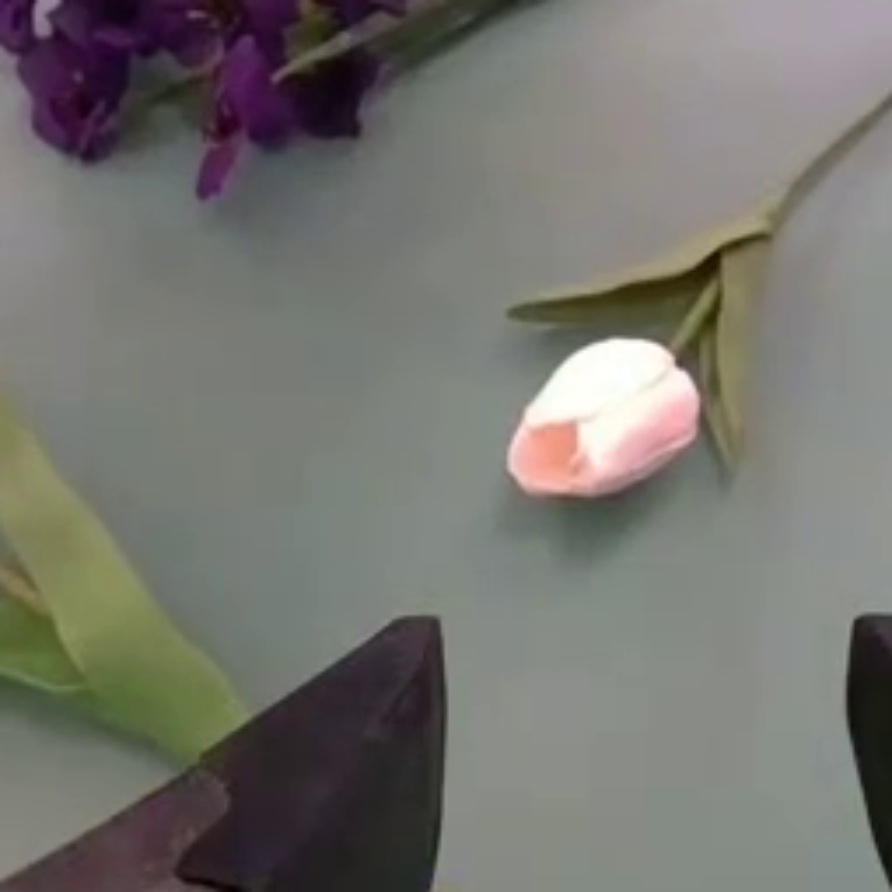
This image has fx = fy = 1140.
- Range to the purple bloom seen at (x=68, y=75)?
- ~0.268 m
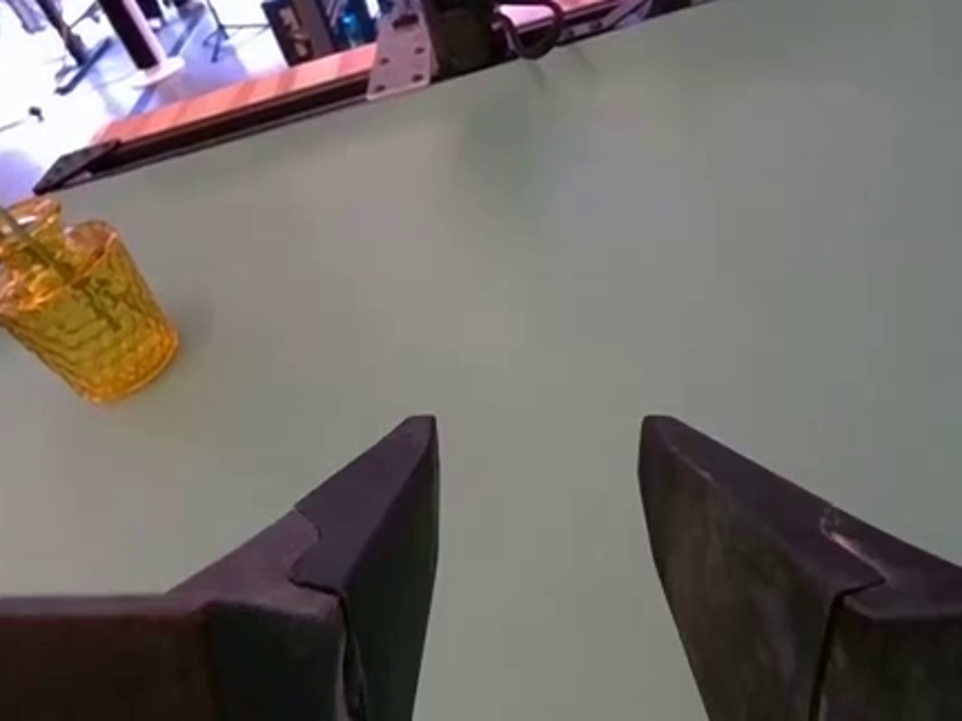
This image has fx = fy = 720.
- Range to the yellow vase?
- ~0.345 m
